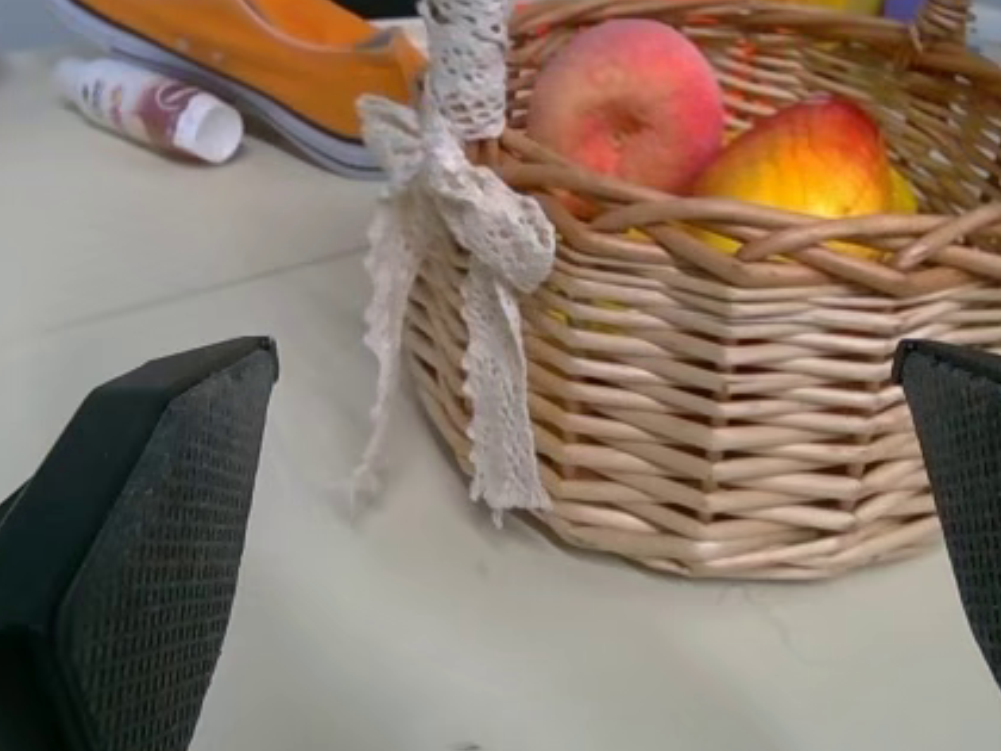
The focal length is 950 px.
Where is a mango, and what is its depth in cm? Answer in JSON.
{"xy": [806, 160], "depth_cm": 23.5}
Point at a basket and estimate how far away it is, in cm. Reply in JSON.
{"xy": [768, 420], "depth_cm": 21.1}
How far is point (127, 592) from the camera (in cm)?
6.6
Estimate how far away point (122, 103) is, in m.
0.487
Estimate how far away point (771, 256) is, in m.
0.194
